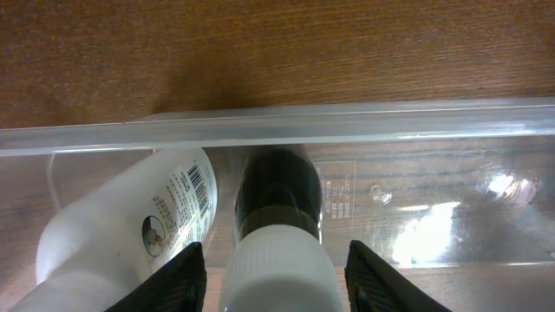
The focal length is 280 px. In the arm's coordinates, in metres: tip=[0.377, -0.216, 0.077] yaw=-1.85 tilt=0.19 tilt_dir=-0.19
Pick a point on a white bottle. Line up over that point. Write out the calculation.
White bottle: pixel (118, 233)
Where the gripper would land: (279, 175)
Gap right in the image: about -0.046 m
Gap up in the image: about 0.014 m (as if seen from straight overhead; perspective puts the point's pixel below the landing spot)
Image right, in the arm's axes = (cos(yaw), sin(yaw)) = (cos(-1.85), sin(-1.85)) = (-0.276, -0.961)
Image up, in the arm's axes = (-sin(yaw), cos(yaw)) = (0.961, -0.276)
Move = gap right * image right + gap up * image up = -0.046 * (-0.276, -0.961) + 0.014 * (0.961, -0.276) = (0.026, 0.040) m
New position = tip + move = (0.377, -0.216) + (0.026, 0.040) = (0.403, -0.176) m
Length of the move = sqrt(0.026^2 + 0.040^2) = 0.048 m
Lined up to begin with (within 0.02 m)? 0.048 >= 0.02, so no
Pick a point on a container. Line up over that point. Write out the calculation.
Container: pixel (436, 168)
Where the gripper would land: (279, 175)
Gap right in the image: about 0.098 m
Gap up in the image: about 0.006 m
Image right, in the arm's axes = (cos(yaw), sin(yaw)) = (cos(-1.85), sin(-1.85)) = (-0.276, -0.961)
Image up, in the arm's axes = (-sin(yaw), cos(yaw)) = (0.961, -0.276)
Move = gap right * image right + gap up * image up = 0.098 * (-0.276, -0.961) + 0.006 * (0.961, -0.276) = (-0.021, -0.096) m
New position = tip + move = (0.377, -0.216) + (-0.021, -0.096) = (0.356, -0.312) m
Length of the move = sqrt((-0.021)^2 + (-0.096)^2) = 0.098 m
Lined up to begin with (within 0.02 m)? 0.098 >= 0.02, so no
